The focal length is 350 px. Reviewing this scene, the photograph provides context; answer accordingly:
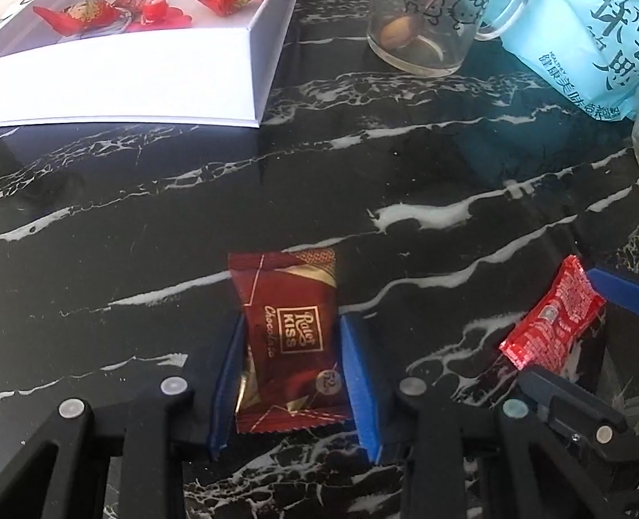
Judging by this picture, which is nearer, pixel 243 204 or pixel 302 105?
pixel 243 204

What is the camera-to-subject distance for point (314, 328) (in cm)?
12.0

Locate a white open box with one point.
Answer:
[125,89]

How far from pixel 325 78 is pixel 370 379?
7.01 inches

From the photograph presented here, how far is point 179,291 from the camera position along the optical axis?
132 millimetres

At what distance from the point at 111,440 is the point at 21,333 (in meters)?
0.10

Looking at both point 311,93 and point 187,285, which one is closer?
point 187,285

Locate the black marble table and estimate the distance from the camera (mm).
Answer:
[136, 214], 144 mm

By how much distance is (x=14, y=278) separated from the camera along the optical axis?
0.404ft

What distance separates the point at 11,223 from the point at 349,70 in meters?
0.23

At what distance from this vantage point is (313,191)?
0.16 m

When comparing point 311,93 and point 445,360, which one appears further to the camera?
point 311,93

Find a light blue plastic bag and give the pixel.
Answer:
[583,33]

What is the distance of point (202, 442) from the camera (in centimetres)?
6.7

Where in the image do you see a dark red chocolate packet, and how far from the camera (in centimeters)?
(289, 338), 11.8 centimeters

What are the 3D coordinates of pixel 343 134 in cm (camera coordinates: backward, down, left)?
(-17.4, -6.5, -1.3)

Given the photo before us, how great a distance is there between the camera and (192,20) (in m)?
0.21

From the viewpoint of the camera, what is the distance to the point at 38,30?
17.1cm

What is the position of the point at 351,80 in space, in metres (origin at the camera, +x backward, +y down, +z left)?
(-0.195, -0.110, -0.022)

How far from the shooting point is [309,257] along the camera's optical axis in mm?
134

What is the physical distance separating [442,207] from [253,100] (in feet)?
0.35
